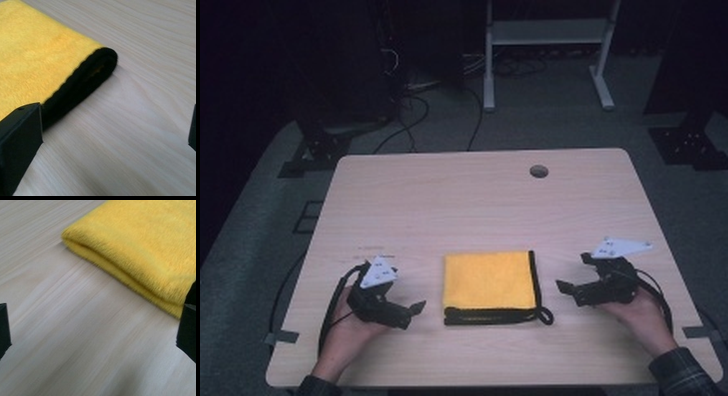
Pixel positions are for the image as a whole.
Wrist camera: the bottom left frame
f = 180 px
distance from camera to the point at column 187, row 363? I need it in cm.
That's 13.7 centimetres.
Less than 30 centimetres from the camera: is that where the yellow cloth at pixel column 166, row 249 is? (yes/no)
yes
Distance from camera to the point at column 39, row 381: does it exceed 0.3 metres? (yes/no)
no
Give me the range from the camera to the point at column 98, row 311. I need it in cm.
Looks like 15.2 centimetres.
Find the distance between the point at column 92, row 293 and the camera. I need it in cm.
It's roughly 16.1 centimetres from the lens.
